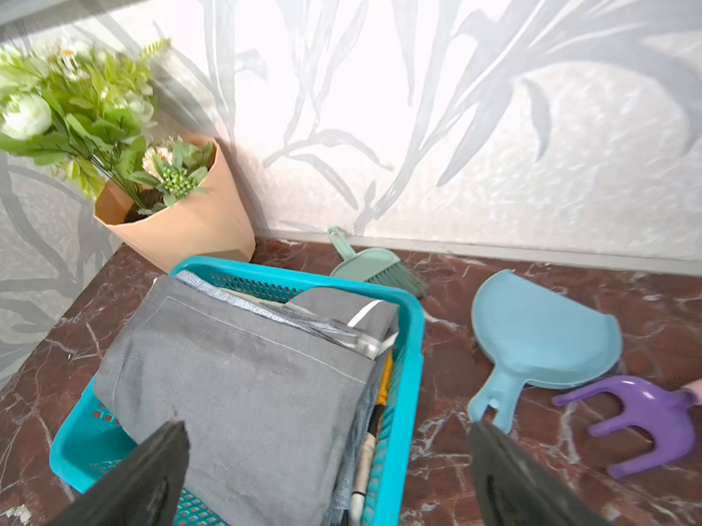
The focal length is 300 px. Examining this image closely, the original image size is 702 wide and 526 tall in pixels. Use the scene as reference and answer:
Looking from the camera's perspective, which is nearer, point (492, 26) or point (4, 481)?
point (492, 26)

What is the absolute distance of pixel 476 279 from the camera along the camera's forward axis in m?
0.439

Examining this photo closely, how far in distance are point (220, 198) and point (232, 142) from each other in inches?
4.51

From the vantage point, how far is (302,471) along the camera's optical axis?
255 mm

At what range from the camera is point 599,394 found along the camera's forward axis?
33.5 centimetres

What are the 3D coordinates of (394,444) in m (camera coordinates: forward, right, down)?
(0.252, 0.035, 0.143)

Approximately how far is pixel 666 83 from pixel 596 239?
19.8 centimetres

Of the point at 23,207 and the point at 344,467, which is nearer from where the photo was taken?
the point at 344,467

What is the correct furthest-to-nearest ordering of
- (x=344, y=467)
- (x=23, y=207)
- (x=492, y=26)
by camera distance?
(x=23, y=207), (x=492, y=26), (x=344, y=467)

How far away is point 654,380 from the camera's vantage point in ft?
1.101

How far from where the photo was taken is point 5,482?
380 mm

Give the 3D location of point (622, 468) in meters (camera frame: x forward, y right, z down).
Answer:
(0.294, 0.250, 0.178)

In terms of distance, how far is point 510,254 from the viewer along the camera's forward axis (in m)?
0.462

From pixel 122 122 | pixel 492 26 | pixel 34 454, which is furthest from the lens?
pixel 34 454

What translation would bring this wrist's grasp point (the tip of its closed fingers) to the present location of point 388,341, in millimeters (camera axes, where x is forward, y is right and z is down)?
(200, 43, 22)

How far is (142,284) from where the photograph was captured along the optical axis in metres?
0.566

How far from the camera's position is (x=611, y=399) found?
33.1cm

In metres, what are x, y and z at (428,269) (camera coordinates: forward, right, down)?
(0.463, 0.117, 0.010)

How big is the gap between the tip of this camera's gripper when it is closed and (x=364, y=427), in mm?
216

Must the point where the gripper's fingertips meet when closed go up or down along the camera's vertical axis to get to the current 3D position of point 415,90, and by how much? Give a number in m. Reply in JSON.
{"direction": "up", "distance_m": 0.244}

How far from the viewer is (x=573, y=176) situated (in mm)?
393

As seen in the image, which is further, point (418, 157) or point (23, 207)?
point (23, 207)

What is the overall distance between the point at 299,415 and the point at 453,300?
262 millimetres

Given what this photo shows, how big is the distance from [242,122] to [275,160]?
7.2 centimetres

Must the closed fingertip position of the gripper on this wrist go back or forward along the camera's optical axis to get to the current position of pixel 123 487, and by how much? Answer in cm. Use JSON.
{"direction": "back", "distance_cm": 3.5}

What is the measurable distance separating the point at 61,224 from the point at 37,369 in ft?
0.920

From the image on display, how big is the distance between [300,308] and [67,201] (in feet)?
2.102
